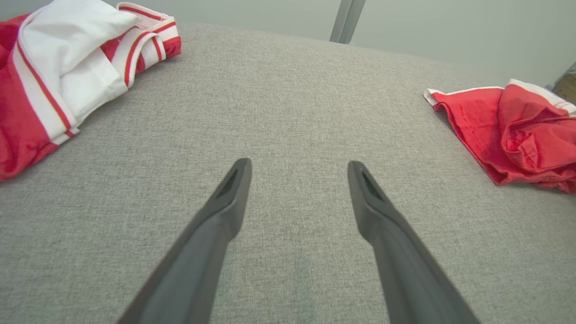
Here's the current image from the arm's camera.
Next, the distance between the metal post near (350, 9) and pixel (329, 156). Answer in centimeters.
Roughly 55.5 cm.
Which one is closer up, pixel (48, 275) or the metal post near (350, 9)?
Pixel (48, 275).
pixel (220, 116) or pixel (479, 137) nearer to camera
Pixel (220, 116).
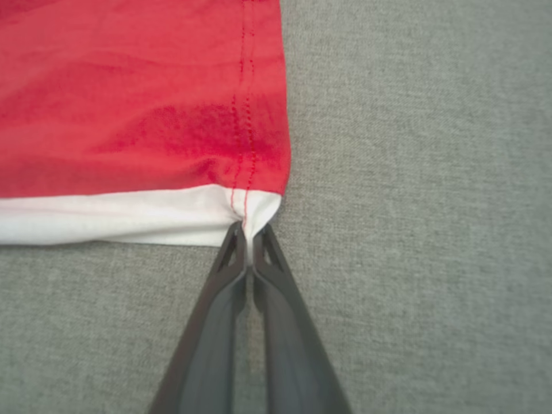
Next, the distance between the white hem near (73, 222) and pixel (168, 268). Answer in centimeters.
Roughly 3.7 cm.
pixel (168, 268) or pixel (121, 45) nearer to camera
Pixel (168, 268).
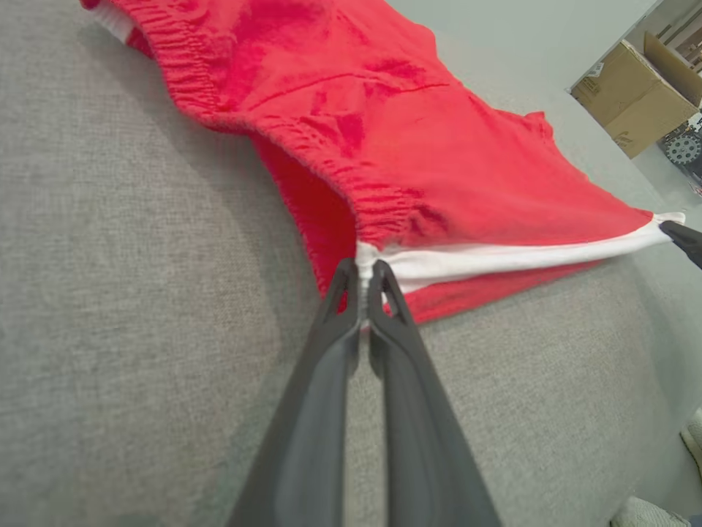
Next, the distance between the cardboard box near (638, 96) and pixel (642, 255). Answer in centimeters.
Roughly 93.6 cm.
pixel (583, 412) or the cardboard box near (638, 96) nearer to camera
Pixel (583, 412).
